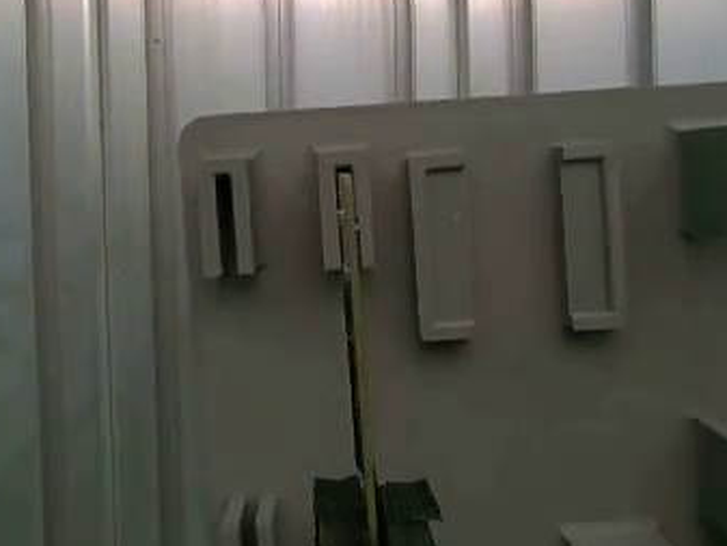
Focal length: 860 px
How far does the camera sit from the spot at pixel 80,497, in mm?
290 mm

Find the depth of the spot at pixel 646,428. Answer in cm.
28.9 cm

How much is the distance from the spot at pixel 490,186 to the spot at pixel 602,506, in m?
0.111 m

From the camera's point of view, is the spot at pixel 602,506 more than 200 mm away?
yep

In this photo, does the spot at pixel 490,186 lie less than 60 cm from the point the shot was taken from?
yep

